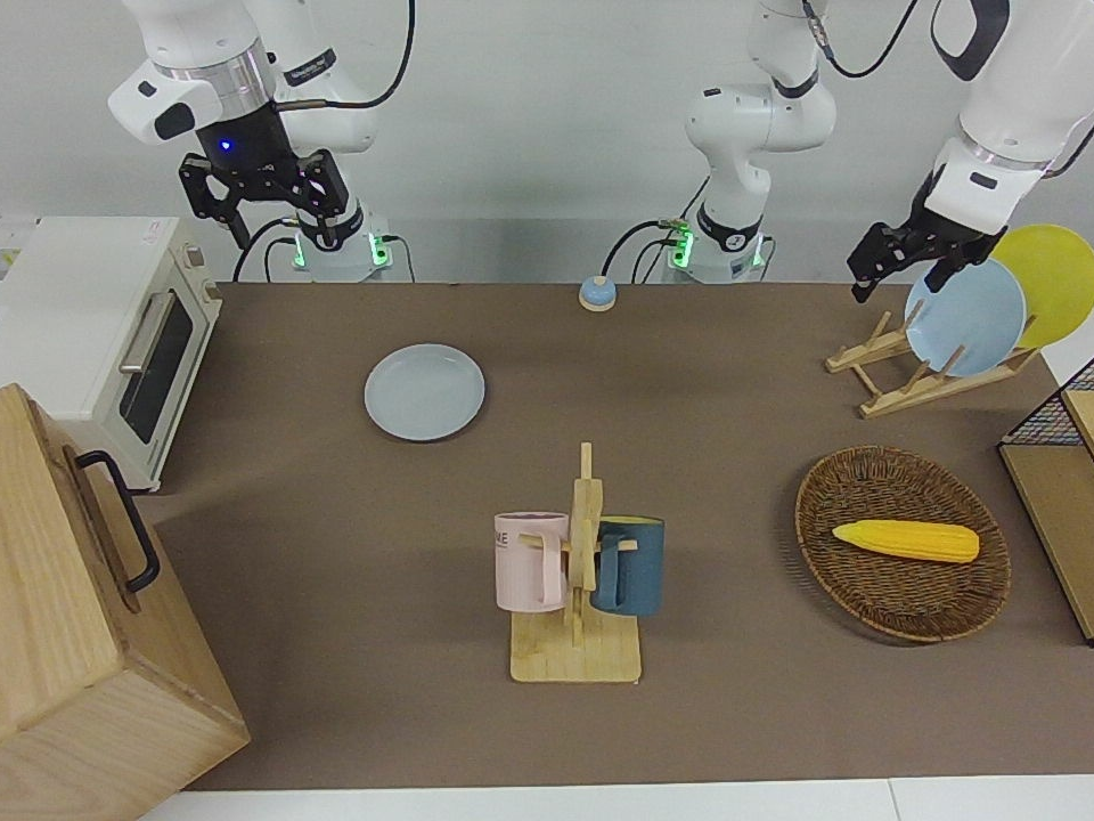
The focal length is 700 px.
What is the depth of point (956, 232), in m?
0.666
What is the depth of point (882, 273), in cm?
73.5
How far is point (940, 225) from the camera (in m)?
0.669
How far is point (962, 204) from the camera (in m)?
0.596
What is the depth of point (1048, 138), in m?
0.572
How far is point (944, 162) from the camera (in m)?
0.619
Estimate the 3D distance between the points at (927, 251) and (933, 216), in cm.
4.8
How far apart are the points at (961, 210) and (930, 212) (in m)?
0.077
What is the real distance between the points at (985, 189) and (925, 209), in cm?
8.2
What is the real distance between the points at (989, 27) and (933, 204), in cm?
13.9
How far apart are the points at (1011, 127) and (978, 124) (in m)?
0.026
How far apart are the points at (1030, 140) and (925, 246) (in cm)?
14.5
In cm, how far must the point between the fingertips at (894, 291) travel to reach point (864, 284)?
6.4
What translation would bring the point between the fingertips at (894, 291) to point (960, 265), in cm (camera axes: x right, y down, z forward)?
5.2, -2.2, -3.9
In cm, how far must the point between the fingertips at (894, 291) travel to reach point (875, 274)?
7.3
